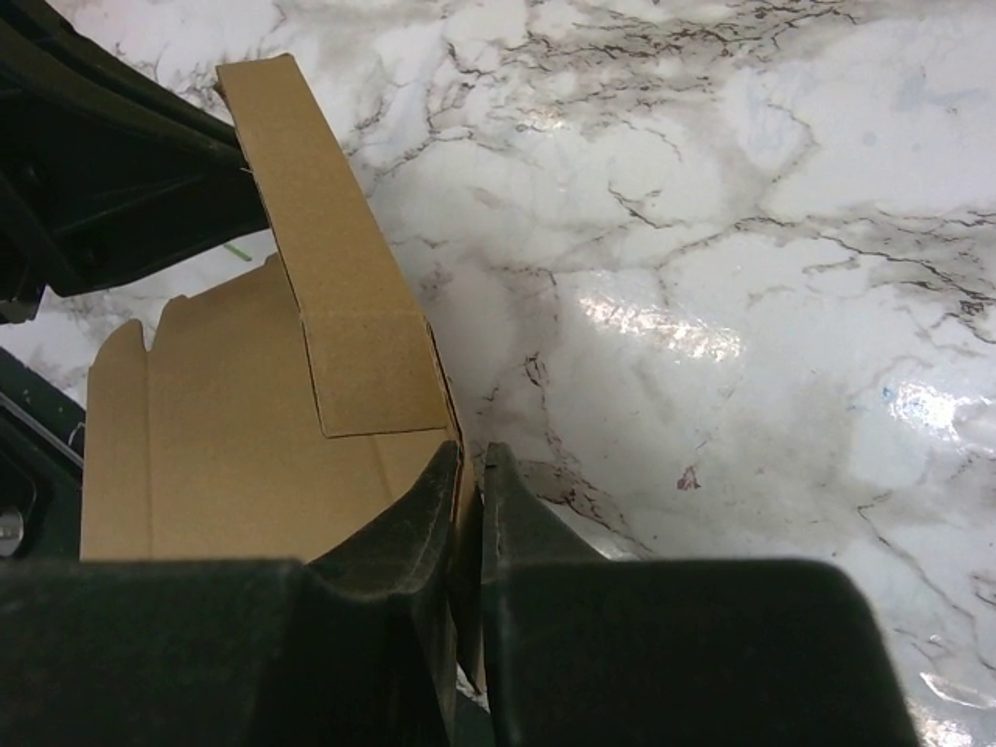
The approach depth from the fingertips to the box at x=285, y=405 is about 4.8 cm.
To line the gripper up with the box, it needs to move 6.9 cm left.
